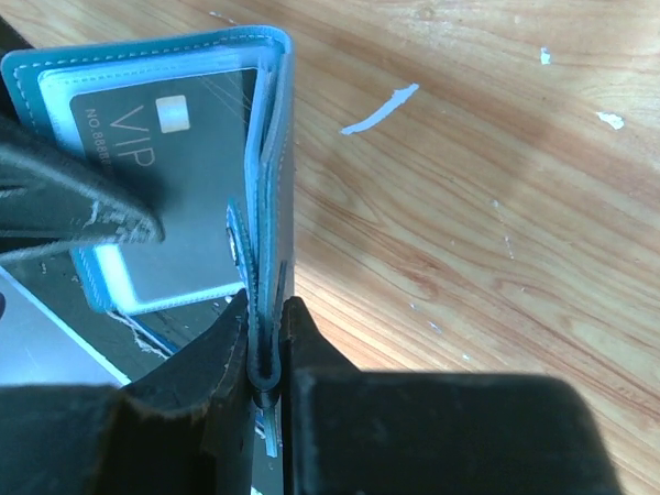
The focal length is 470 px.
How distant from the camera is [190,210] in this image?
15.1cm

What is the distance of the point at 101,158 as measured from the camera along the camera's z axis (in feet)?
0.435

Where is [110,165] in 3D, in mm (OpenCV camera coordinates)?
(-65, -24, 135)

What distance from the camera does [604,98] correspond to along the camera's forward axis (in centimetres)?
14.1

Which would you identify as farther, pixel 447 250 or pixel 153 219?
pixel 447 250

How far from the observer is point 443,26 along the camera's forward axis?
0.153 meters

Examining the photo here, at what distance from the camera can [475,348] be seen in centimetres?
18.8

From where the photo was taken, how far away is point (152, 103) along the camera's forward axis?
129mm

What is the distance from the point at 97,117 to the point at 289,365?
90 millimetres

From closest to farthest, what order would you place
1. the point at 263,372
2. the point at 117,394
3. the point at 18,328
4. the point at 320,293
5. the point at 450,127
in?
1. the point at 117,394
2. the point at 263,372
3. the point at 450,127
4. the point at 320,293
5. the point at 18,328

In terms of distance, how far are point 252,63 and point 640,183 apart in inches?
4.64

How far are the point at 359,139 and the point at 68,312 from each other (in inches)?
10.39

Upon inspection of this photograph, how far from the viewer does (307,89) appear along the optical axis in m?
0.183

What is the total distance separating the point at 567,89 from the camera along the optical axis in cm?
14.4

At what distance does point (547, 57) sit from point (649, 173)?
0.145 ft

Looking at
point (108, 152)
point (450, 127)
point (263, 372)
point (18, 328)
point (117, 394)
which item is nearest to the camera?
point (117, 394)

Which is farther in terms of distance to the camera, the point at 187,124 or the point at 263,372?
the point at 187,124

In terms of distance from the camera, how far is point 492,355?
0.186 meters

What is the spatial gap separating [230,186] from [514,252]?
0.326ft

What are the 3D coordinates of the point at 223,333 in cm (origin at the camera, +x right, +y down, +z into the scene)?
(-2.3, 1.9, 10.2)

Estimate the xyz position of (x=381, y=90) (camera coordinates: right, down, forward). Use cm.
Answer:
(1.8, -5.6, 17.0)

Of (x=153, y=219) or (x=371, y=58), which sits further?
(x=371, y=58)

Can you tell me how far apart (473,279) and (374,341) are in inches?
2.15
